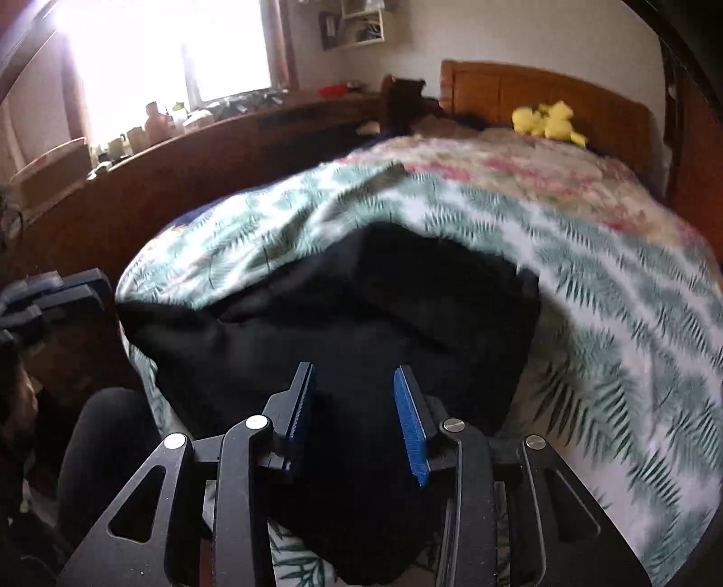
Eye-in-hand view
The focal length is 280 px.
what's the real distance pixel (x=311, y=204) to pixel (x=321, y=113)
Looks like 1229mm.
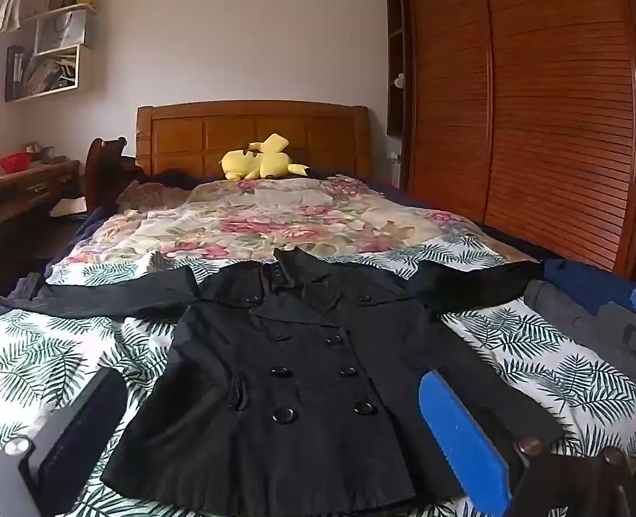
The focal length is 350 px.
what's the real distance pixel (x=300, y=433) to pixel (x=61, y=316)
Looks like 508mm.
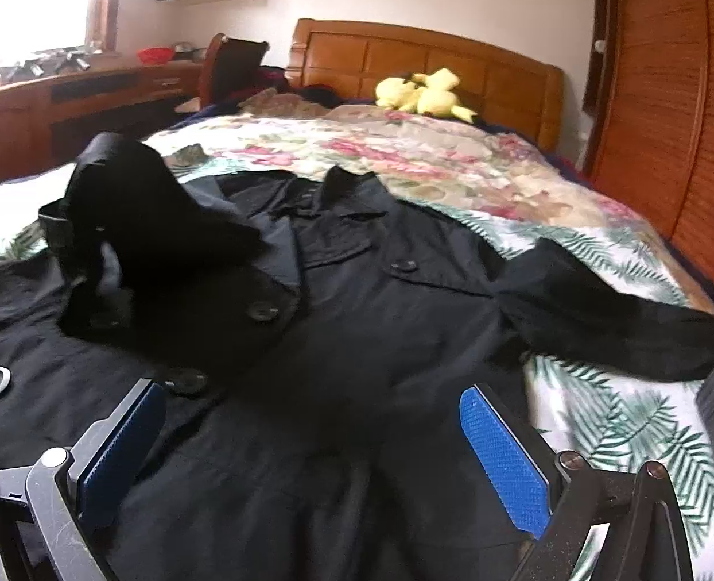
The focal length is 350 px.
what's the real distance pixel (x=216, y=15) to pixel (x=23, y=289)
Looks like 2252mm.
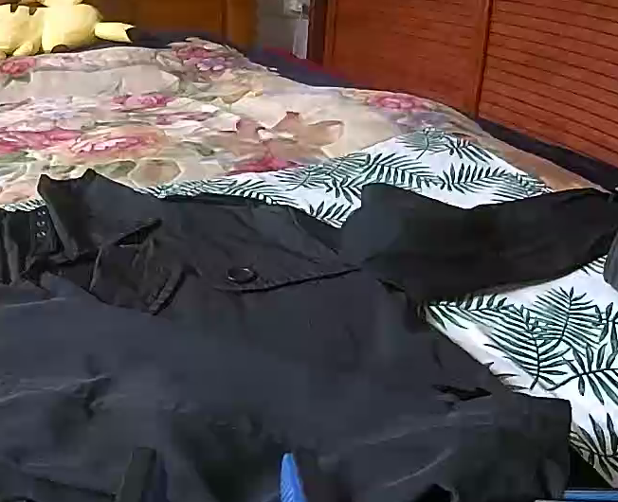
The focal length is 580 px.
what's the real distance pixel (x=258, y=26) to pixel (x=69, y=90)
Looks like 937mm.
